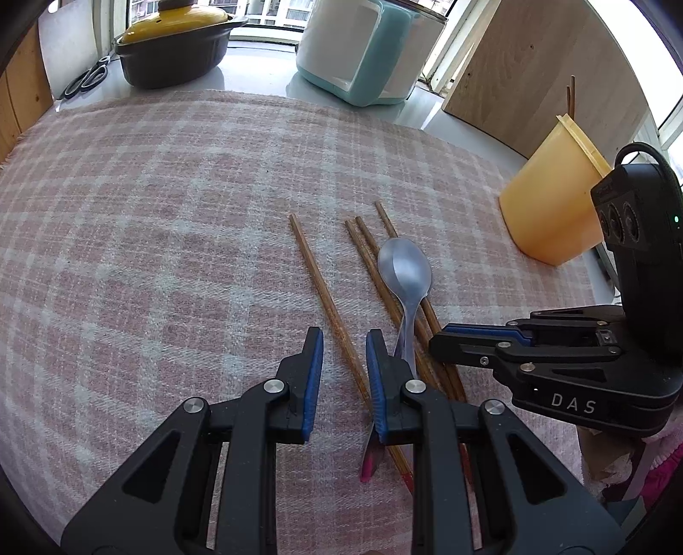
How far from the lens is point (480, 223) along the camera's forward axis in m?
0.234

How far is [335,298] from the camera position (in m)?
0.156

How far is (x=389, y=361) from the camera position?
0.093 metres

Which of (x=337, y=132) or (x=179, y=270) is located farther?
(x=337, y=132)

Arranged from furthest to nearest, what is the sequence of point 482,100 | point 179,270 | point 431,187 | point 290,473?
1. point 482,100
2. point 431,187
3. point 179,270
4. point 290,473

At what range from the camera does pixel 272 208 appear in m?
0.170

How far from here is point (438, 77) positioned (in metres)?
0.373

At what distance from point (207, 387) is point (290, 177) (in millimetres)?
152

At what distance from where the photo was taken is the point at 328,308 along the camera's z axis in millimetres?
149

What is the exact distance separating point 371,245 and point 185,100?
24.7 cm

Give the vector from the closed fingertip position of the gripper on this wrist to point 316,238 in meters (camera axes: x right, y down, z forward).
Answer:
(-0.017, -0.055, 0.040)

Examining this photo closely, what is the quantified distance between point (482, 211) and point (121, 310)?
31.7 cm

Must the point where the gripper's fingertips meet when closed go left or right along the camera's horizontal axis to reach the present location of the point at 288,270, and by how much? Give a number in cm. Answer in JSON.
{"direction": "left", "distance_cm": 3.2}

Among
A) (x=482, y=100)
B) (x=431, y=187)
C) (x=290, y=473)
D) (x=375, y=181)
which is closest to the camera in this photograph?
(x=290, y=473)

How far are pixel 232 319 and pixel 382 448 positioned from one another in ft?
0.358

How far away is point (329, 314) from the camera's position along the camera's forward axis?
14.8cm

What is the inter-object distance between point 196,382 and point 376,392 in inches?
3.66

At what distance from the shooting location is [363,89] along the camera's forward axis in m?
0.220

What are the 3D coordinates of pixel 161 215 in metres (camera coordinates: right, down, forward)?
(-0.120, -0.036, 0.143)

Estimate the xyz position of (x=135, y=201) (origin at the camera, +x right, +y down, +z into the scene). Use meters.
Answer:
(-0.147, -0.048, 0.139)

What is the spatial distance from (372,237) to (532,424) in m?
0.212

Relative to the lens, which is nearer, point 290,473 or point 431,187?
point 290,473

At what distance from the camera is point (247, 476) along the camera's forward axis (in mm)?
43

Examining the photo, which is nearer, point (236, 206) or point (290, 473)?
point (290, 473)

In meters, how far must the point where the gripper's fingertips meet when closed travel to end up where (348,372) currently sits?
0.023

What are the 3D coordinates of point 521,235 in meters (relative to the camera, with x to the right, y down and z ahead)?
(0.189, -0.036, 0.232)

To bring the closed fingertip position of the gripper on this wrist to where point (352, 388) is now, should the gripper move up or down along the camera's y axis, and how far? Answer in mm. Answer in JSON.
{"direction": "down", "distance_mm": 30}
